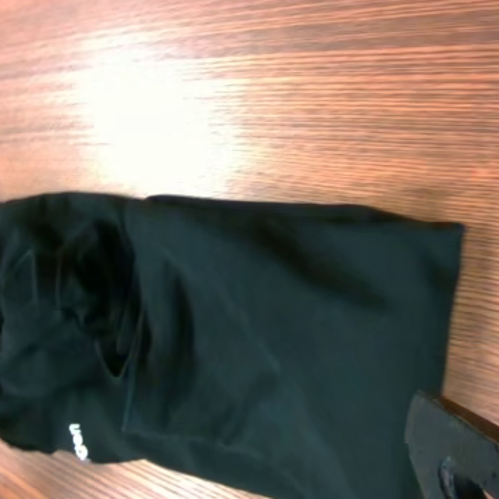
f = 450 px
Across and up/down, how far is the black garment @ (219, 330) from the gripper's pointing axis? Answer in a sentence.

To line the gripper up with the black garment @ (219, 330) in its own frame, it should move 1.0 cm to the right and 8.1 cm down.

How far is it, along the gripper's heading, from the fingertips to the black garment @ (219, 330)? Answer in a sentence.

Counting only the direction the gripper points, the black garment @ (219, 330) is ahead of the jaw tips by 14.7 cm.

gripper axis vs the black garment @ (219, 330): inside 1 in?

No.

